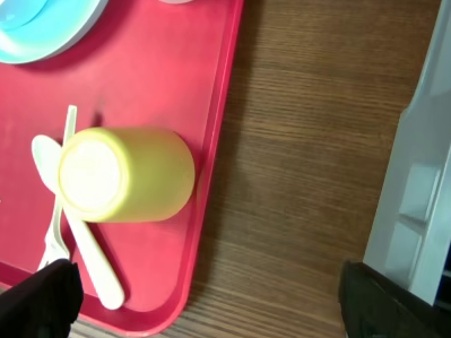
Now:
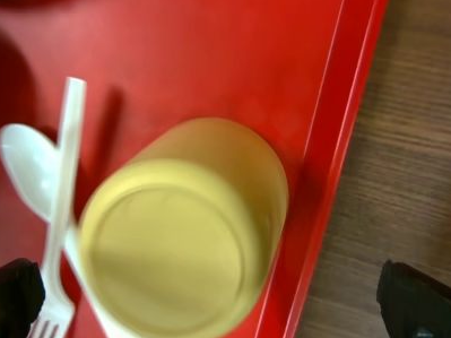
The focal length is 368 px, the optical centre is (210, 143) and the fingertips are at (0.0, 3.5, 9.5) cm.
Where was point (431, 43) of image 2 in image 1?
[271, 73]
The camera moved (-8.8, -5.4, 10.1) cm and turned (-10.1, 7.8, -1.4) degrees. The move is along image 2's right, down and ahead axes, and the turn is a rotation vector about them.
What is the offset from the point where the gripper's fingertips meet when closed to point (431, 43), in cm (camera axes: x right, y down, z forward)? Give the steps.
In image 1: (271, 73)
Lens distortion: small
Corrected for the turn = (271, 73) rotated by (10.1, -7.8, 1.4) degrees = (225, 5)
Disparity in x = 225 - 431 = -206 px
Pixels from centre = 225 - 210 = 15 px
Depth = (focal length * move right - pixels from centre * move ahead) / disparity = (368 * (-8.8) - 15 * 10.1) / (-206) = (-3238.4 - 151.5) / (-206) = -3389.9 / (-206) = 16.5 cm
Right of the camera = (x - centre x) * depth / focal length = (431 - 210) * 16.5 / 368 = 9.9 cm
Down from the camera = (y - centre y) * depth / focal length = (43 - 143) * 16.5 / 368 = -4.5 cm
Offset = (right, down, depth) - fingertips = (9.9, -4.5, 16.5) - (0.0, 3.5, 9.5) = (9.9, -8.0, 7.0) cm
If I closed now, would that point be between the fingertips? no
